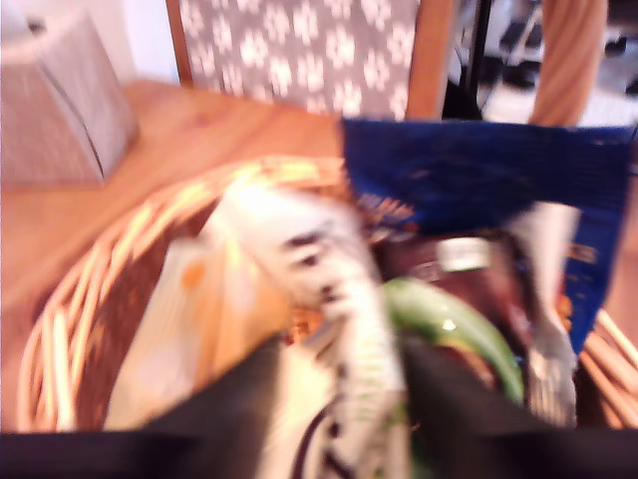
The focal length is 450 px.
Input: Is it the white-green bag near (339, 330) or pixel (491, 313) that's closer to the camera?
Options: the white-green bag near (339, 330) | pixel (491, 313)
Output: the white-green bag near (339, 330)
Input: Estimate how far from the lens the dark blue bag near (478, 181) is.
Options: 4.5 cm | 8.0 cm | 24.6 cm | 14.0 cm
Output: 14.0 cm
Input: What's the camera depth reading for pixel (161, 144)?
Options: 191.1 cm | 73.6 cm | 45.6 cm | 118.6 cm
Output: 45.6 cm
Input: Roughly how far is the white-green bag near (339, 330) from the dark blue bag near (478, 181) in the actual scene?
Options: 7.0 cm | 3.3 cm
Output: 7.0 cm
Input: Where along the depth axis is pixel (201, 292), counting from the camera?
Options: 11.4 cm | 7.4 cm
Output: 11.4 cm
Input: Give me the direct distance from pixel (36, 208) to pixel (482, 245).
Options: 191.0 cm | 18.4 cm | 87.5 cm | 40.1 cm
Output: 40.1 cm
Input: How far back from the lens is pixel (36, 208)?
Options: 27.4 cm | 18.8 cm | 39.8 cm | 58.0 cm
Output: 39.8 cm
